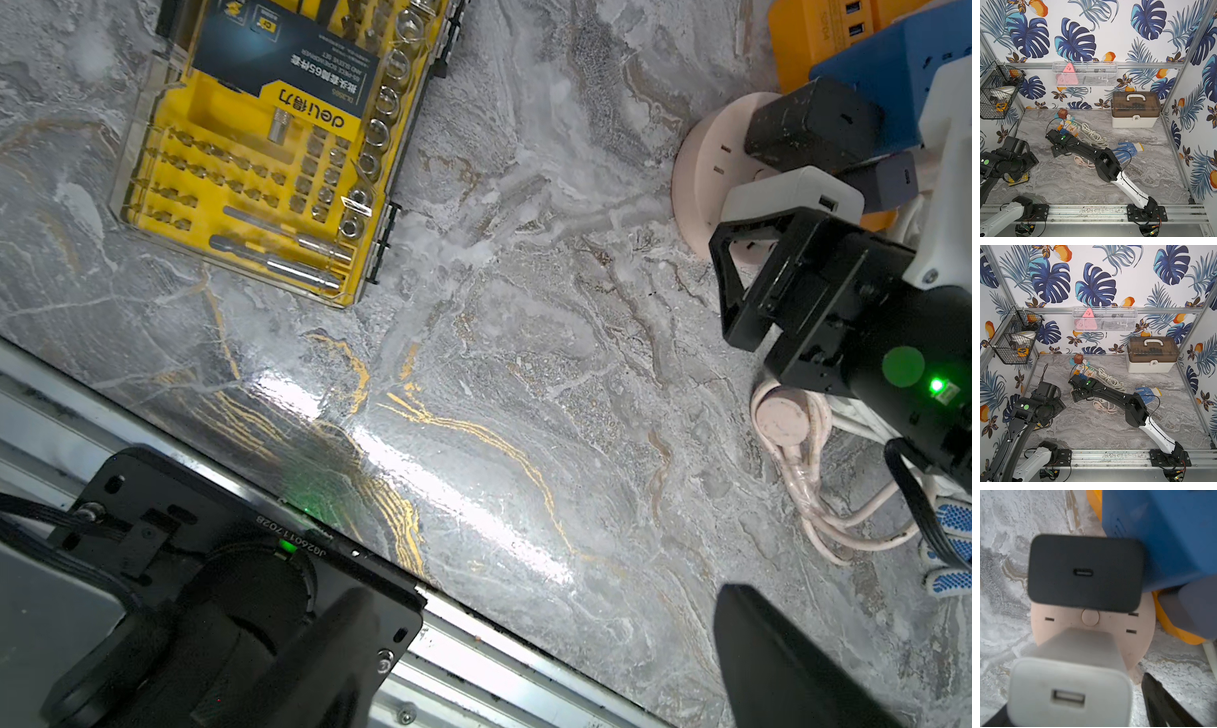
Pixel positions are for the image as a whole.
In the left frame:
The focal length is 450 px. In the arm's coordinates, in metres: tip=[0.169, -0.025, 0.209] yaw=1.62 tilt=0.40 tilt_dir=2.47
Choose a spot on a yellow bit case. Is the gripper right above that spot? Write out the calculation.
Yellow bit case: pixel (268, 141)
Spot straight below the gripper: (465, 394)
Gap right in the image ~ -0.092 m
Gap up in the image ~ 0.131 m
Image right, in the arm's axes = (cos(yaw), sin(yaw)) = (cos(1.62), sin(1.62)) = (-0.049, 0.999)
Image up, in the arm's axes = (-sin(yaw), cos(yaw)) = (-0.999, -0.049)
Move = gap right * image right + gap up * image up = -0.092 * (-0.049, 0.999) + 0.131 * (-0.999, -0.049) = (-0.126, -0.098) m
New position = tip + move = (0.169, -0.025) + (-0.126, -0.098) = (0.043, -0.123) m
Length of the move = sqrt((-0.126)**2 + (-0.098)**2) = 0.160 m
Lined up (within 0.02 m)? 0.160 >= 0.02, so no
